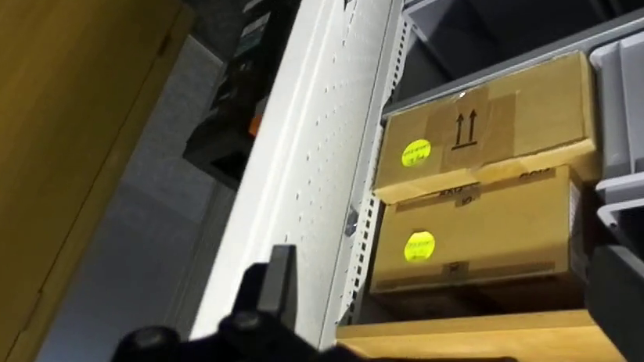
In this picture, how far from the camera is the spot at (x=182, y=179)? (Unit: m) 1.89 metres
Work out how far the grey shelf seen at (x=530, y=56) is from the camera's viewpoint. (Unit: m) 0.96 metres
Estimate depth: the shelves seen at (x=469, y=337). (Unit: m) 0.75 metres
Not the pixel distance, the real one: how far is the shelves seen at (x=469, y=337) from the grey shelf seen at (x=530, y=56)? (Unit: m) 0.52 metres
Check whether the distance from the camera to the spot at (x=550, y=324) exceeds 0.3 metres. yes
Which one is closer up, the spot at (x=76, y=48) or the round yellow sticker seen at (x=420, y=246)? the round yellow sticker seen at (x=420, y=246)
